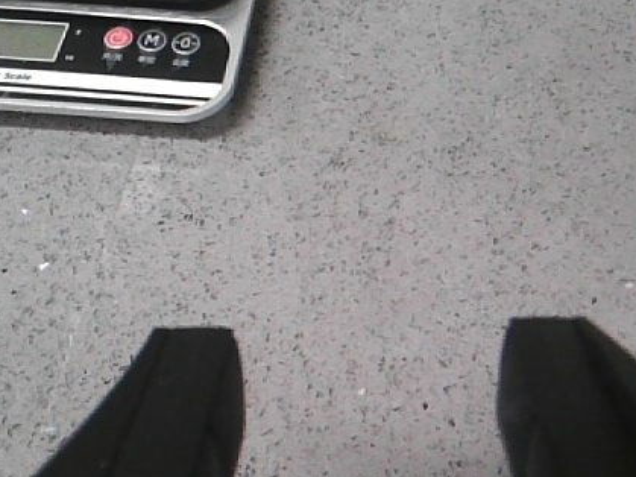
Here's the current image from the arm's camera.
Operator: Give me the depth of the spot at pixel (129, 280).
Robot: In camera coordinates, the spot at pixel (129, 280) has a depth of 288 millimetres.
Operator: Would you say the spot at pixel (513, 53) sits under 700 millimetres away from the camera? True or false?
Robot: true
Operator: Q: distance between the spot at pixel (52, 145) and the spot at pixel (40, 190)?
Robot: Between the spot at pixel (52, 145) and the spot at pixel (40, 190), the distance is 23 millimetres.
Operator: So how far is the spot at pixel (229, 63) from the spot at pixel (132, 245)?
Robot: The distance separating the spot at pixel (229, 63) and the spot at pixel (132, 245) is roughly 84 millimetres.
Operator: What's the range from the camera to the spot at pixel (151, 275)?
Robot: Along the camera's viewing axis, the spot at pixel (151, 275) is 288 millimetres out.
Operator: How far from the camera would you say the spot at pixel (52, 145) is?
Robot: The depth of the spot at pixel (52, 145) is 320 millimetres.
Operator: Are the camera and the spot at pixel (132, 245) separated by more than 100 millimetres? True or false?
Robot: true
